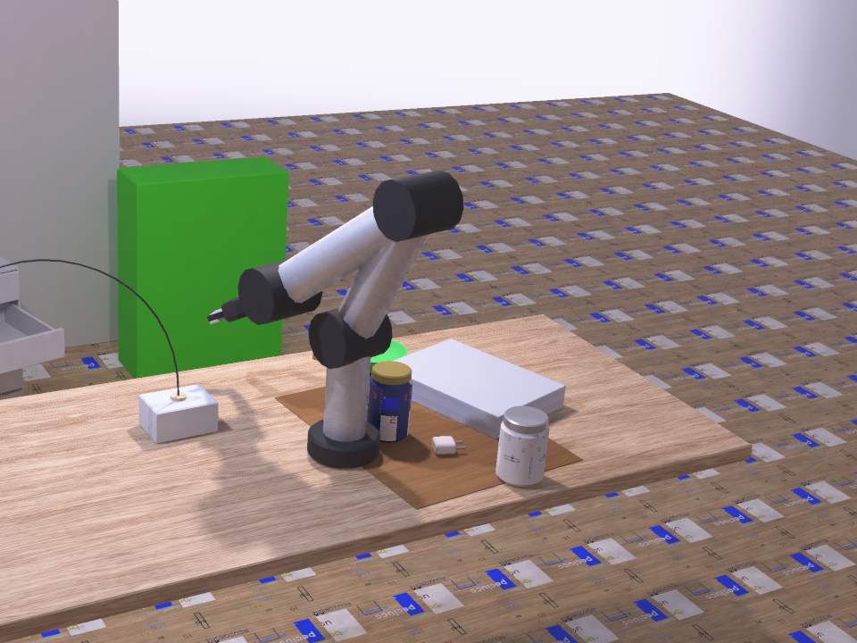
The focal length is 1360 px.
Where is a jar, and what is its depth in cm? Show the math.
Location: (522, 446)
Opposite edges: (518, 486), (527, 406)
Span in the image = sqrt((527 - 518)^2 + (486 - 406)^2) = 81 px
Real span: about 11.9 cm
Depth = focal length * real span / span in the image = 1360 * 11.9 / 81 = 199.8 cm
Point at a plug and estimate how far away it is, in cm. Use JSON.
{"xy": [445, 445], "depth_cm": 209.1}
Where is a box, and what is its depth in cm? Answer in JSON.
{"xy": [477, 386], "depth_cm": 224.3}
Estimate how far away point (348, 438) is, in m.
2.04
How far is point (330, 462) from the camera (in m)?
2.03
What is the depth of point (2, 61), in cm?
372.1
